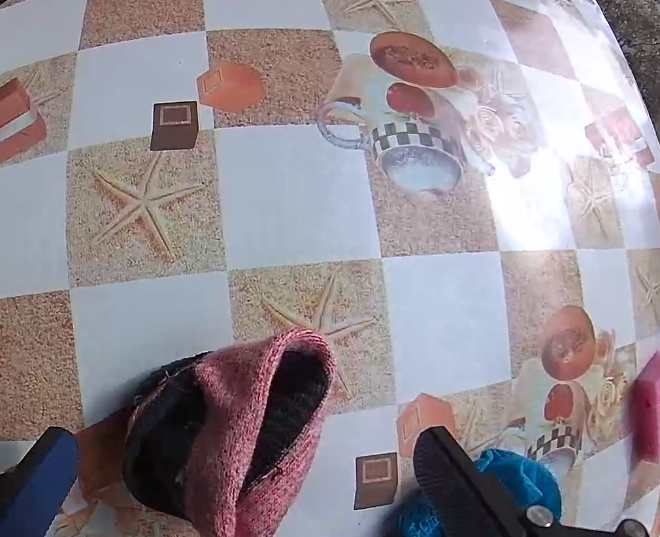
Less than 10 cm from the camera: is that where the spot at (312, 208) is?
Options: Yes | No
No

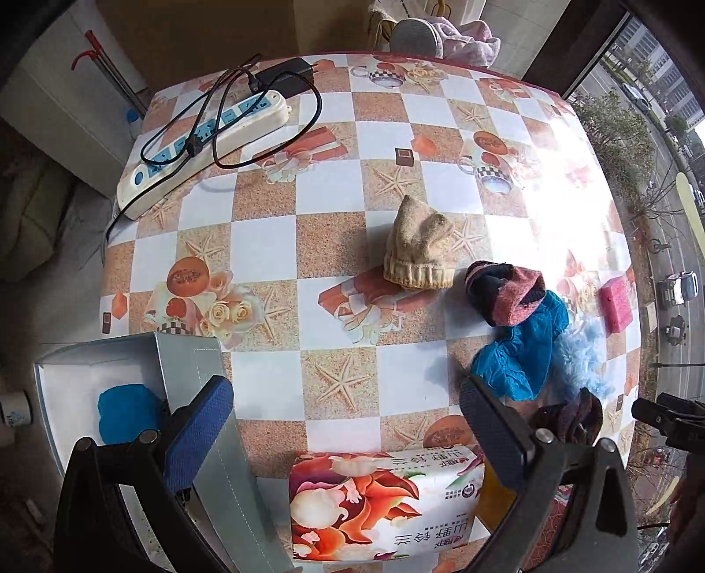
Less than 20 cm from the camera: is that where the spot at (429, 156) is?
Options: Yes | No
No

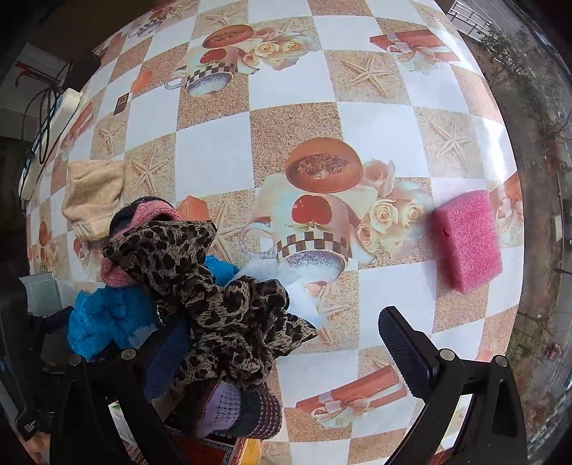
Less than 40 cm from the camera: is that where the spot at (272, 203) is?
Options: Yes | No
Yes

